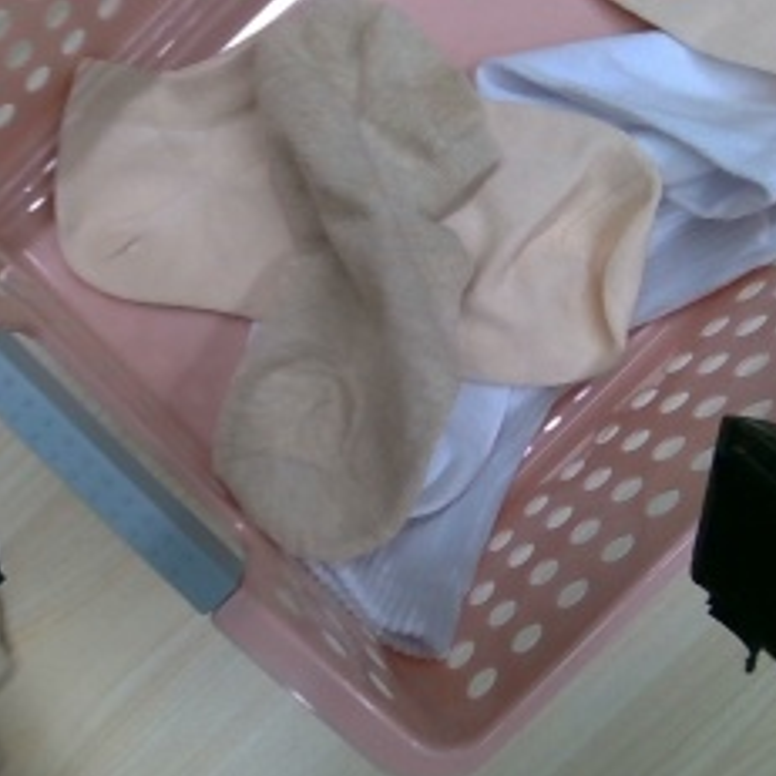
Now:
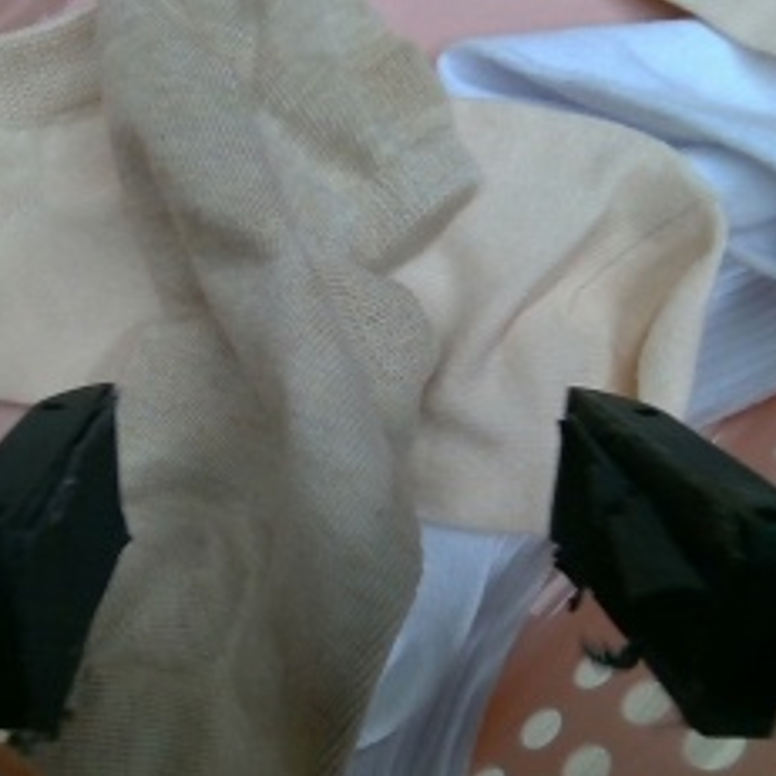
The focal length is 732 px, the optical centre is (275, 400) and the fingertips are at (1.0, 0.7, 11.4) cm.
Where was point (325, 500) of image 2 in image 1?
[405, 354]
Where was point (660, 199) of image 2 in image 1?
[619, 167]
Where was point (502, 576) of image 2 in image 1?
[514, 413]
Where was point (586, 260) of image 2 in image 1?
[572, 207]
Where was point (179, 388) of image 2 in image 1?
[311, 295]
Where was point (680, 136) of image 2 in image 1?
[635, 123]
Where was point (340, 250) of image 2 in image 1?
[412, 208]
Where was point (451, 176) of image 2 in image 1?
[482, 158]
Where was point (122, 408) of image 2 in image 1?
[277, 308]
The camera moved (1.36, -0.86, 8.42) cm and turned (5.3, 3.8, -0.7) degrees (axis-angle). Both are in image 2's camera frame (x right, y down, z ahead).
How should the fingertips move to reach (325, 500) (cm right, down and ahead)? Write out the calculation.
Same point in image 1: (405, 354)
Lens distortion: small
Without the rotation = (405, 354) rotated by (-5.3, -3.8, 0.7) degrees = (355, 423)
Shift in y = 423 − 500 = -77 px
Pixels from centre = 423 − 400 = 23 px
Depth = (focal length × move down − pixels from centre × move ahead) / shift = (732 × (-0.86) − 23 × 8.42) / (-77) = (-629.52 − 193.66) / (-77) = -823.18 / (-77) = 10.7 cm
Right of the camera = (x − centre x) × depth / focal length = (325 − 275) × 10.7 / 732 = 0.7 cm
Down from the camera = (y − centre y) × depth / focal length = (500 − 400) × 10.7 / 732 = 1.5 cm
From the fingertips = (right, down, depth) − fingertips = (0.7, 1.5, 10.7) − (1.0, 0.7, 11.4) = (-0.3, 0.8, -0.7) cm
Would closing now pinch that exact spot? yes
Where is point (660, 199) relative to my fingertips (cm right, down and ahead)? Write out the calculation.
Same point in image 1: (619, 167)
Lens distortion: small
Without the rotation = (619, 167) rotated by (-5.3, -3.8, 0.7) degrees = (556, 249)
Shift in x = 556 − 660 = -104 px
Pixels from centre = 556 − 275 = 281 px
Depth = (focal length × move right − pixels from centre × move ahead) / shift = (732 × 1.36 − 281 × 8.42) / (-104) = (995.52 − 2366.02) / (-104) = -1370.5 / (-104) = 13.2 cm
Right of the camera = (x − centre x) × depth / focal length = (660 − 275) × 13.2 / 732 = 6.9 cm
Down from the camera = (y − centre y) × depth / focal length = (199 − 400) × 13.2 / 732 = -3.6 cm
From the fingertips = (right, down, depth) − fingertips = (6.9, -3.6, 13.2) − (1.0, 0.7, 11.4) = (5.9, -4.3, 1.8) cm
Would closing now pinch that exact spot? no
